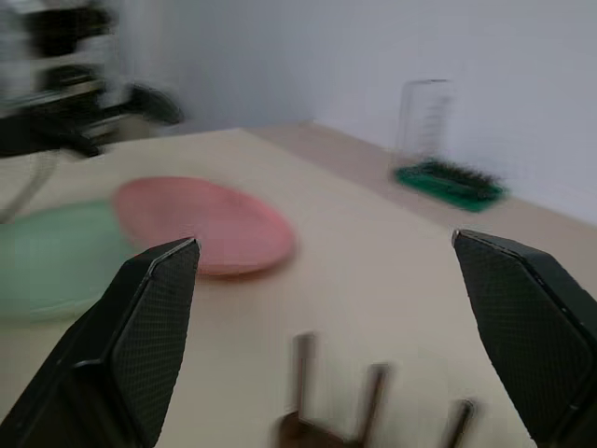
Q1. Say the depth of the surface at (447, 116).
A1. roughly 637 mm

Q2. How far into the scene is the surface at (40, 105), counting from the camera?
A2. roughly 251 mm

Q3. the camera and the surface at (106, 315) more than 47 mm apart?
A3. yes

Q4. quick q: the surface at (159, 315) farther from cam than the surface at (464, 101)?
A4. no

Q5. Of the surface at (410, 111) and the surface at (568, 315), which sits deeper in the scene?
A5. the surface at (410, 111)

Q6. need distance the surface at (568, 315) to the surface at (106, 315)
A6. roughly 78 mm

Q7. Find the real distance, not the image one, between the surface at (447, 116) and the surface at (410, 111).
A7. roughly 85 mm

